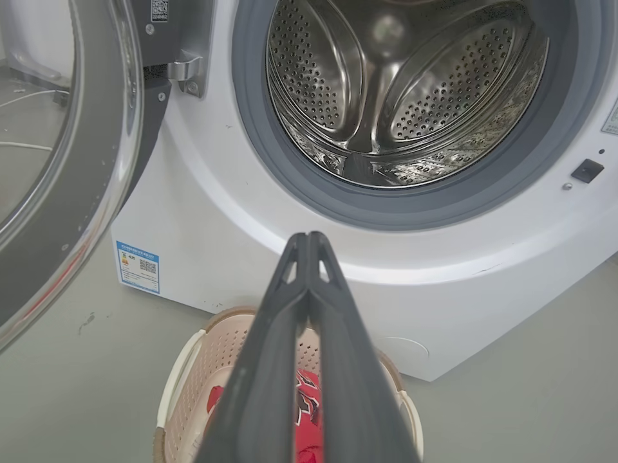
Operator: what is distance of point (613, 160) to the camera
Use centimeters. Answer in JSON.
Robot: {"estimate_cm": 29.8}
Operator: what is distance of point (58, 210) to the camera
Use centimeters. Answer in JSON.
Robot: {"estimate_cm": 22.2}
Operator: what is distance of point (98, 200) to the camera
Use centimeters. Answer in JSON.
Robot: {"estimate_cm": 19.2}
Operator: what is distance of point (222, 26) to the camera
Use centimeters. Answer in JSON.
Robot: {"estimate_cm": 28.6}
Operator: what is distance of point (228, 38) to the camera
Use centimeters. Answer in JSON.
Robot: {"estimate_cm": 29.3}
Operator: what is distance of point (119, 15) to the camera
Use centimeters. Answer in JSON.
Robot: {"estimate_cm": 13.4}
